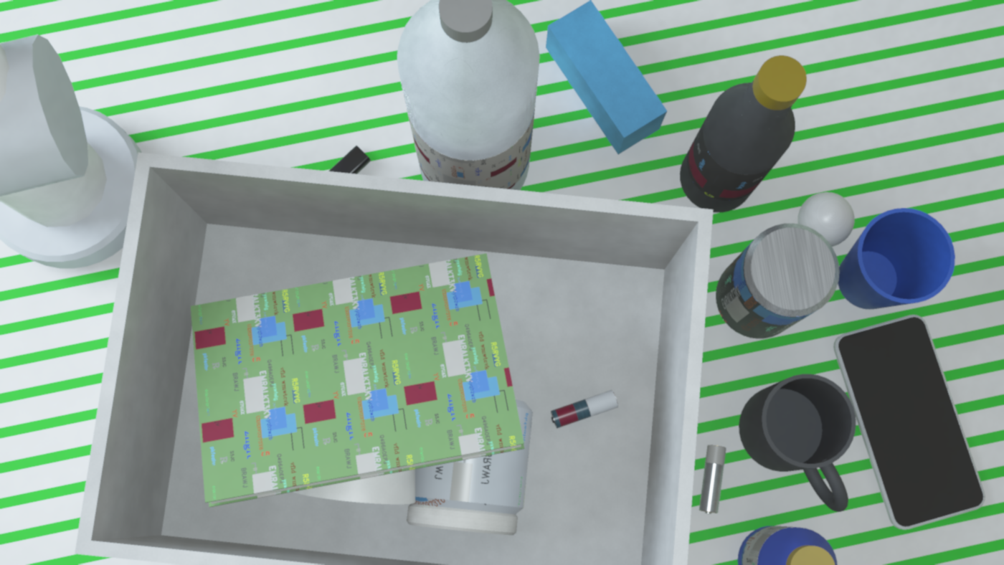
Prompt: how long is the book actually, not in the image
A rough figure will do.
Response: About 8 inches.

Prompt: Camera distance of the bottle located at (470, 91)? A rough figure will do.
Response: About 29 inches.

